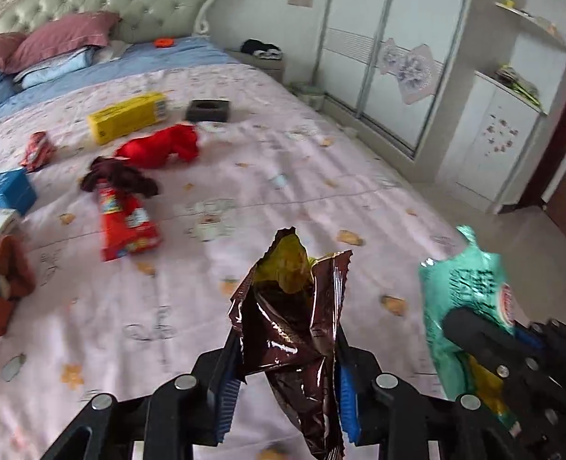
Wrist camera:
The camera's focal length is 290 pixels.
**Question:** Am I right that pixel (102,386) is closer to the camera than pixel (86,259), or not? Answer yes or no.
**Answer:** Yes

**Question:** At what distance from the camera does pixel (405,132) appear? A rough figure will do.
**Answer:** 1.45 m

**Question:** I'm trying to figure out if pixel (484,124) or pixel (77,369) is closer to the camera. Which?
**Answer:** Pixel (77,369)

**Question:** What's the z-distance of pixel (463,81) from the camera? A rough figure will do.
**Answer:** 1.09 m

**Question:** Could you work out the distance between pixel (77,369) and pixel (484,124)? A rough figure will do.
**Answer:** 1.69 m

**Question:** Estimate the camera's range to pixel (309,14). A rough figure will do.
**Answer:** 1.74 m

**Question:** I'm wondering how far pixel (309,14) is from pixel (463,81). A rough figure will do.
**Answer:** 1.31 m

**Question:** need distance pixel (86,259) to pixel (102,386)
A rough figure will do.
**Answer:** 0.11 m

